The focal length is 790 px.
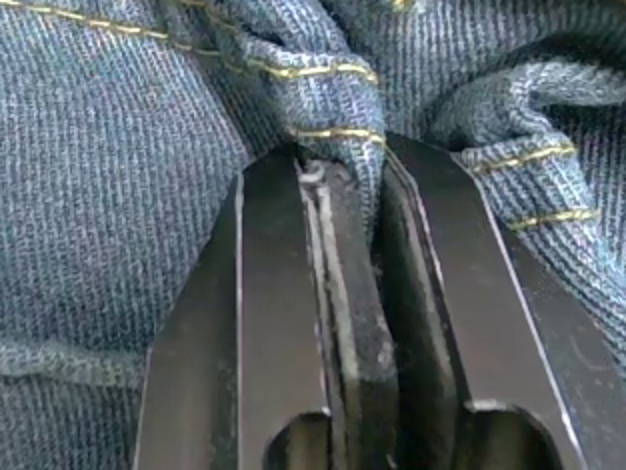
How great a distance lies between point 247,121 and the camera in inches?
3.65

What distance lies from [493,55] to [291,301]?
4.2 cm

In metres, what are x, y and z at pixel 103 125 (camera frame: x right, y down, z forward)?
(-0.025, -0.013, 0.093)

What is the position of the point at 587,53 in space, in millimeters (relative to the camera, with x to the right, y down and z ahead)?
(31, -20, 88)

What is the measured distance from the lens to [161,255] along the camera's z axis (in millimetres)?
91

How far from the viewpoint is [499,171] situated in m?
0.085

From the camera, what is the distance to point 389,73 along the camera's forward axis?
0.291 ft

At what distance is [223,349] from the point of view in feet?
0.202

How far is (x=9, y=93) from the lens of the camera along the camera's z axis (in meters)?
0.091

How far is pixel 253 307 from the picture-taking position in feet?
0.209

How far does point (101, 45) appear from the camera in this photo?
9.3 centimetres

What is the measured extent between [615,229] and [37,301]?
67 mm

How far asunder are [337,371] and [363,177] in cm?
2.2

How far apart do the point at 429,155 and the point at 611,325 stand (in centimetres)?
2.7

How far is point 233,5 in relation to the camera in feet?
0.276

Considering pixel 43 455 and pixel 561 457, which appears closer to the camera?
pixel 561 457

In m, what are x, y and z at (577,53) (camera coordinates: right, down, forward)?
(0.030, -0.021, 0.088)

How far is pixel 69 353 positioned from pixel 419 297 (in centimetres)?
4.1

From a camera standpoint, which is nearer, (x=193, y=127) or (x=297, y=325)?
(x=297, y=325)
